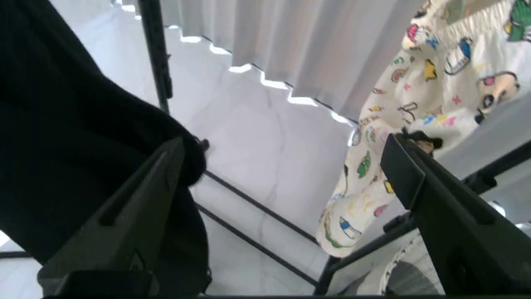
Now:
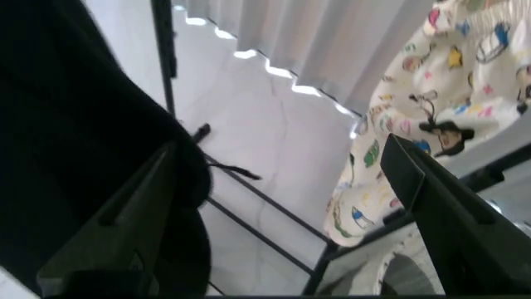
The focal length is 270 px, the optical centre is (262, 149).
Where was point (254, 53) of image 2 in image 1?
[249, 67]
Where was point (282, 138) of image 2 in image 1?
[280, 149]
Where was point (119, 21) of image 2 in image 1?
[116, 42]
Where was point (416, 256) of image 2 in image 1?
[419, 262]
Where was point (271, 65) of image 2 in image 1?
[266, 78]
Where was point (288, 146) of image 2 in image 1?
[286, 157]
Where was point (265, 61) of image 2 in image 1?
[260, 75]
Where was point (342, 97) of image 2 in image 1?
[337, 106]
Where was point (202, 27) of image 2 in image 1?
[197, 45]
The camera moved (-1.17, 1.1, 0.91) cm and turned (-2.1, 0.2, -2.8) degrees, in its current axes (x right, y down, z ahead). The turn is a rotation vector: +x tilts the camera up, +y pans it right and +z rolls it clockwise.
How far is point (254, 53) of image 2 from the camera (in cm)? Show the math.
Match in image 1: (249, 67)
Lens distortion: small
With the camera's turn undone = (249, 67) rotated by (2.1, -0.2, 2.8) degrees = (252, 55)
Shift in x = 252 - 254 = -2 px, too small to triangulate
Depth by eye: about 147.7 cm
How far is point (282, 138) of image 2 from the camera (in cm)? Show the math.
Match in image 1: (280, 149)
Lens distortion: small
With the camera's turn undone = (280, 149) rotated by (2.1, -0.2, 2.8) degrees = (279, 140)
Shift in x = 279 - 282 = -3 px, too small to triangulate
Depth by eye: about 126.7 cm
